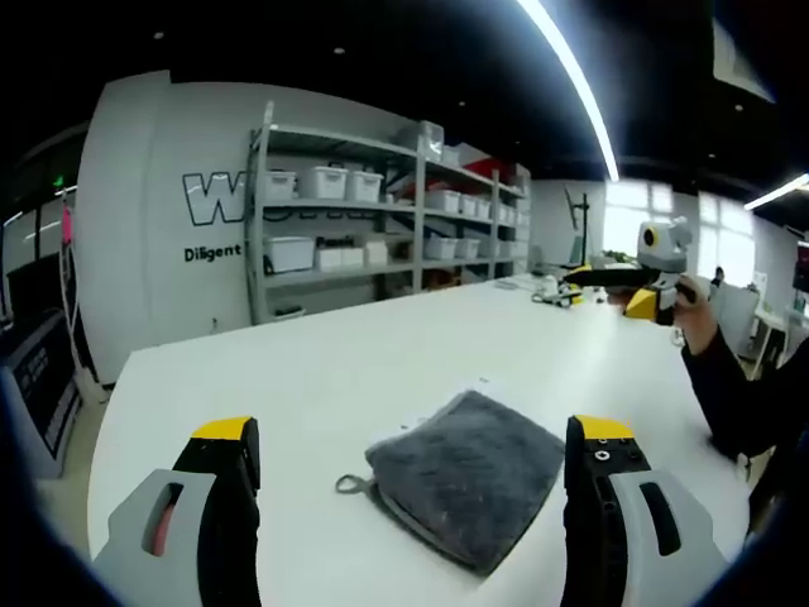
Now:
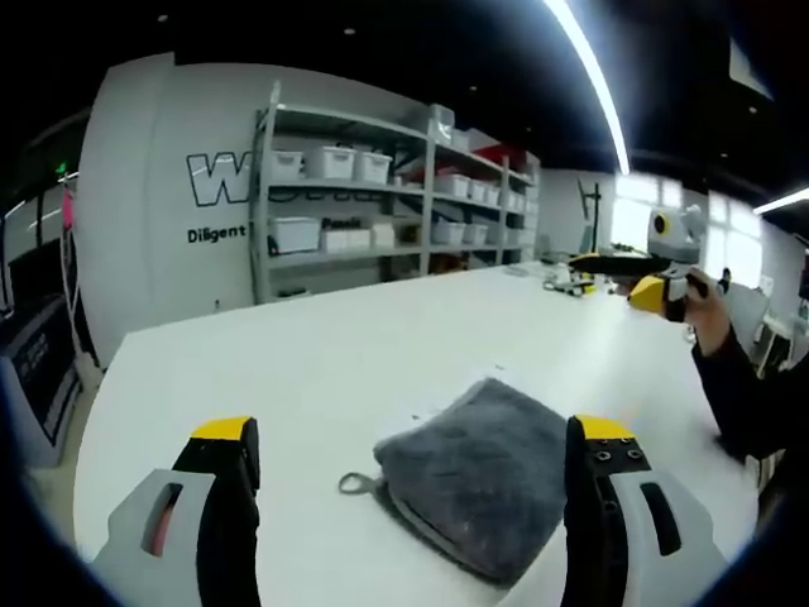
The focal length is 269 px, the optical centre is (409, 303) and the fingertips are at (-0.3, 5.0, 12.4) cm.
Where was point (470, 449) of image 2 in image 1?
[451, 452]
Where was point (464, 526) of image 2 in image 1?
[442, 517]
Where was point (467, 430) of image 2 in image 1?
[446, 436]
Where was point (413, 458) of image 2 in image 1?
[400, 461]
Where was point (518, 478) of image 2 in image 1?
[490, 477]
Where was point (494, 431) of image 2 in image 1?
[473, 437]
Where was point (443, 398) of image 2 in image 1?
[427, 409]
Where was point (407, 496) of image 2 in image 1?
[395, 493]
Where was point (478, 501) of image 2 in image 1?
[455, 496]
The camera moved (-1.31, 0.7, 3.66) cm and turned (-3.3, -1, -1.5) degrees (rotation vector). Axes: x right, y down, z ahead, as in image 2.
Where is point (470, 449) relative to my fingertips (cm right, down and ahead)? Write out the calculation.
Match in image 1: (451, 452)
Lens distortion: too large to triangulate
Depth ≈ 20.7 cm
Right of the camera ≈ 5.4 cm
Down from the camera ≈ 12.8 cm
From the fingertips = (right, down, depth) - fingertips = (5.4, 12.8, 20.7) - (-0.3, 5.0, 12.4) = (5.7, 7.8, 8.3) cm
Between the fingers? no
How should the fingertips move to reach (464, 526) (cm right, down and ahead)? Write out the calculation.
Match in image 1: (442, 517)
Lens distortion: too large to triangulate
Depth ≈ 14.0 cm
Right of the camera ≈ 4.0 cm
Down from the camera ≈ 16.0 cm
From the fingertips = (right, down, depth) - fingertips = (4.0, 16.0, 14.0) - (-0.3, 5.0, 12.4) = (4.3, 11.0, 1.6) cm
Between the fingers? no
